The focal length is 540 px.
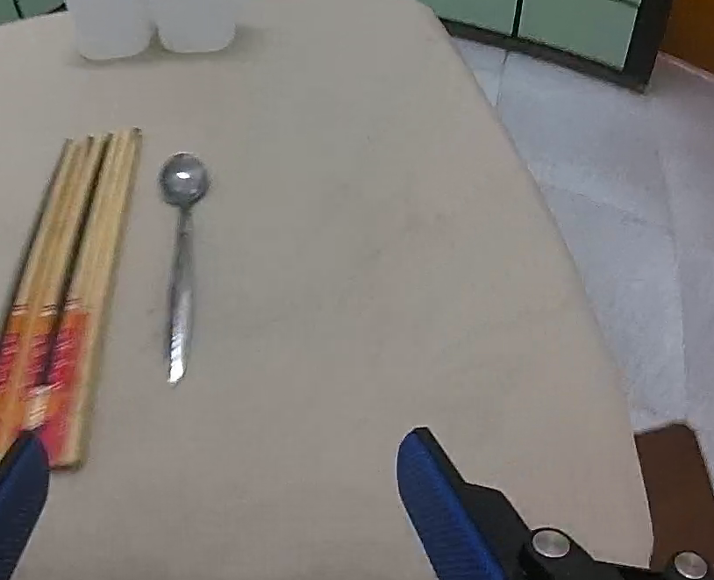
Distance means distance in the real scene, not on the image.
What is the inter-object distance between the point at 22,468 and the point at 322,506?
0.419 feet

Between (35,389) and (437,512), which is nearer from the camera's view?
(437,512)

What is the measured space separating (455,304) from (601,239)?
94.1 centimetres

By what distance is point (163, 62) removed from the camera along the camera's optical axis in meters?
0.403

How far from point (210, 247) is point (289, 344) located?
0.238 ft

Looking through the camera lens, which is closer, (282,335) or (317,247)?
(282,335)

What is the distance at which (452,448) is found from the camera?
21.3 centimetres

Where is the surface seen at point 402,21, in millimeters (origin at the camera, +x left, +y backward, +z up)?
(-55, -476, 256)

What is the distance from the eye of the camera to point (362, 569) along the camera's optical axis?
179mm

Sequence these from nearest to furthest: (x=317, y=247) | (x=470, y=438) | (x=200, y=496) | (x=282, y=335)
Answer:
(x=200, y=496), (x=470, y=438), (x=282, y=335), (x=317, y=247)

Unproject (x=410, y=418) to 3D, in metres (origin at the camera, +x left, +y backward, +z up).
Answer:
(-0.023, -0.220, -0.053)

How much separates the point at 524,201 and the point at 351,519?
21.3 cm

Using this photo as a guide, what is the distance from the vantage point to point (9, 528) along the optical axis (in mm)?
75

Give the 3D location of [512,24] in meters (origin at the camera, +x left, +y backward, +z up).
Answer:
(-0.536, -1.515, 0.818)

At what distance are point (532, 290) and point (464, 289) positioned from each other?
38mm

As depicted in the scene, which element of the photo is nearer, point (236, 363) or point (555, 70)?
point (236, 363)

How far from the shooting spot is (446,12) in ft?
5.114

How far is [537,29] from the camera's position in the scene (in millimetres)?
1499

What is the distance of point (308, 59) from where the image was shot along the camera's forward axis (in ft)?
1.354

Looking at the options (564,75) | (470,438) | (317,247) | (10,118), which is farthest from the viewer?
(564,75)

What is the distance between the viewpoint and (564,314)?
0.864ft

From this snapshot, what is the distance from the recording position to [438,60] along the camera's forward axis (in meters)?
0.426

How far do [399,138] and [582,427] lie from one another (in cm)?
21.3
